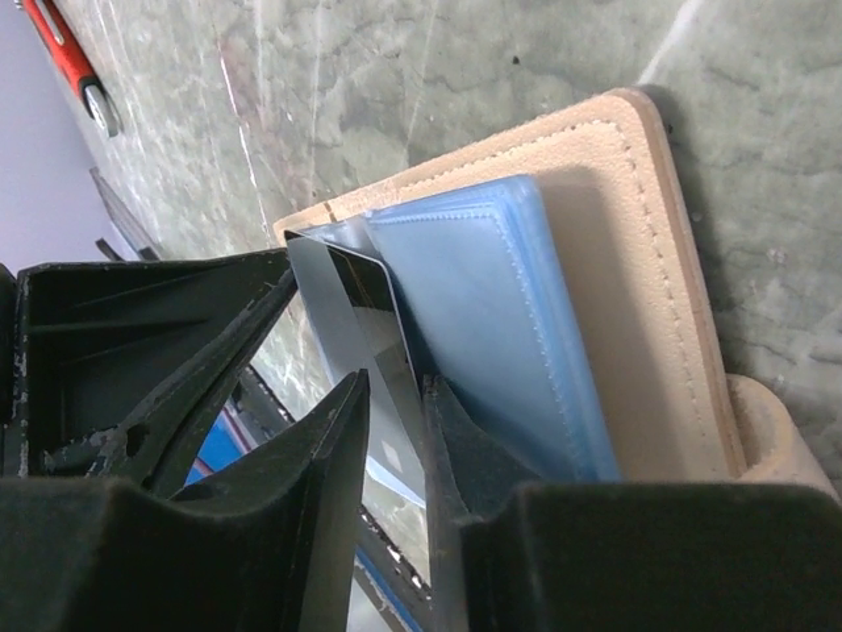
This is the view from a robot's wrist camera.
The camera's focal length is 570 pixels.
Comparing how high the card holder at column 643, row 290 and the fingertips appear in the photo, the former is higher.
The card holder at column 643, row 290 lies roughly 84 millimetres from the fingertips.
